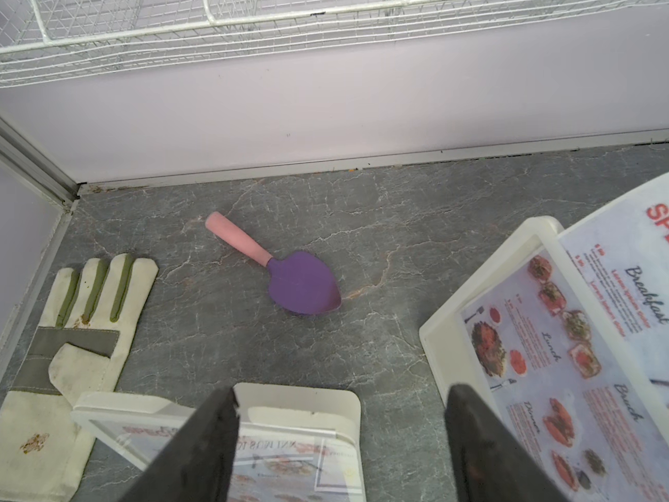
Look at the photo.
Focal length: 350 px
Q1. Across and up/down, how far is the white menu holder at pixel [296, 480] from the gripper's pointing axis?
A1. 1 inch left; 6 inches down.

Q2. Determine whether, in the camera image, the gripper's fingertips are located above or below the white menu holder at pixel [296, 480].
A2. The gripper's fingertips appear above the white menu holder at pixel [296, 480] in the camera image.

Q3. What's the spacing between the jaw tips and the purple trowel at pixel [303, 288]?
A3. 14 inches.

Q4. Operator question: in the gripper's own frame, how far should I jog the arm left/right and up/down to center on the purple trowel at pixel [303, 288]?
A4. Move the gripper 1 inch left and 8 inches down.

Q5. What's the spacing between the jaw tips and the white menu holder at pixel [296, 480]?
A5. 7 inches.

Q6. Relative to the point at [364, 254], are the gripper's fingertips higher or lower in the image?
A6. In the image, the gripper's fingertips appear lower than the point at [364, 254].

